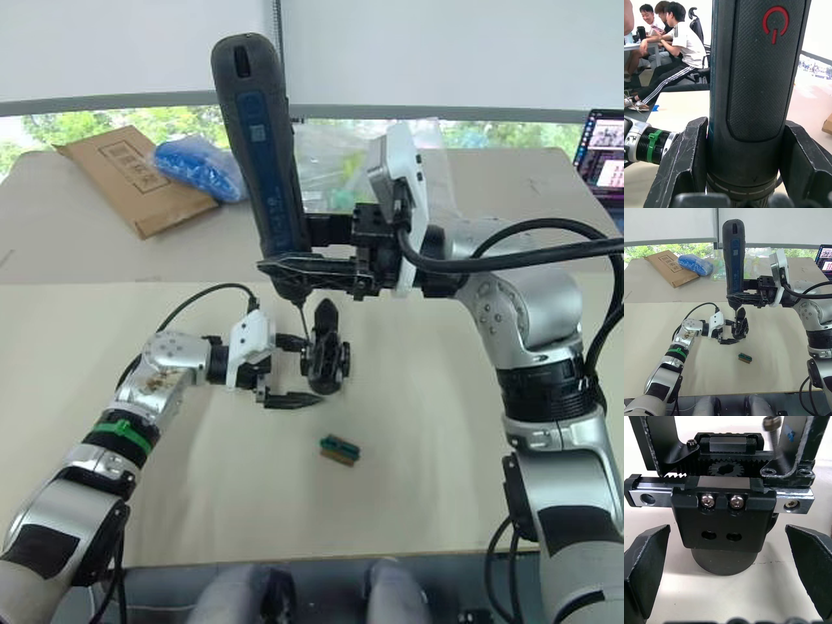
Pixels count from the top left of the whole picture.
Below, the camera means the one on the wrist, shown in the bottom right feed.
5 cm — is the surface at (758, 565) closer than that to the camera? no
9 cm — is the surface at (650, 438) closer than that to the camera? yes
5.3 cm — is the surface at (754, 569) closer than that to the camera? no
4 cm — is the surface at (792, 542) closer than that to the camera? no
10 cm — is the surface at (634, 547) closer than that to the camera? yes
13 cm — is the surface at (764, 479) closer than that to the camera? yes
